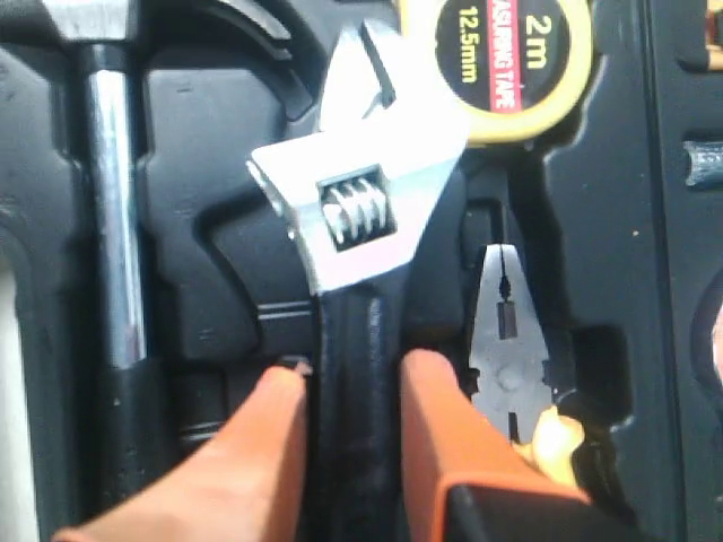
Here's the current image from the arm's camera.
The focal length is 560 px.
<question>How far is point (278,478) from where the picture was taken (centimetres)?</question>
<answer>7.8 centimetres</answer>
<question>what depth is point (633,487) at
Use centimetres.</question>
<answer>14.1 centimetres</answer>
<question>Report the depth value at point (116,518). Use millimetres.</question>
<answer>62 millimetres</answer>
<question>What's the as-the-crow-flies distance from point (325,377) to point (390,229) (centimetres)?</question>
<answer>3.2 centimetres</answer>
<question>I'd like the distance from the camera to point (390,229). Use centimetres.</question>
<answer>11.5 centimetres</answer>
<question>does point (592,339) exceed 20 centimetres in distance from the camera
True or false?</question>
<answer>False</answer>
